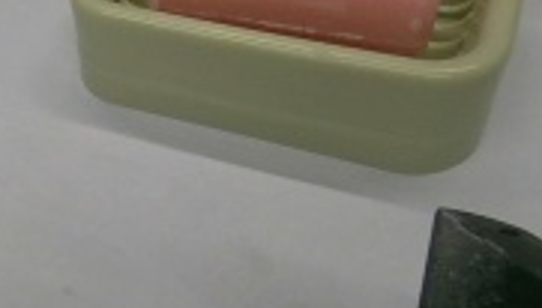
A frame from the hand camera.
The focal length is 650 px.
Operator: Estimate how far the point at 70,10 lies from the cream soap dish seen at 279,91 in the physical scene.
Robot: Approx. 3.9 in.
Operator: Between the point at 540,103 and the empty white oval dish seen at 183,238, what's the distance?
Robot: Not found.
